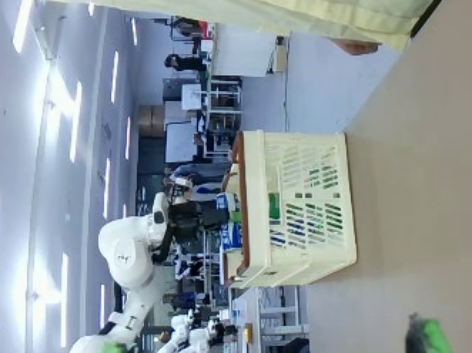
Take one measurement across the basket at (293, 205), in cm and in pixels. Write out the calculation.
True span ≈ 17.7 cm
Edge pixels: (247, 209), (352, 211)
Span in the image = √((352 − 247)² + (211 − 209)²) = 105 px
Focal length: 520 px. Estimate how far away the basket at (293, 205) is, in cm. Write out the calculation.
Distance = focal length × true span ÷ span in the image = 520 × 17.7 ÷ 105 = 87.7 cm
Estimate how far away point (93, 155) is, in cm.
466.0
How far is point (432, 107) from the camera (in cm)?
59.3
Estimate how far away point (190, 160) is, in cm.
485.1
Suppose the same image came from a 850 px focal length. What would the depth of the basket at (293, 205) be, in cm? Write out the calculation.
Distance = focal length × true span ÷ span in the image = 850 × 17.7 ÷ 105 = 143.3 cm
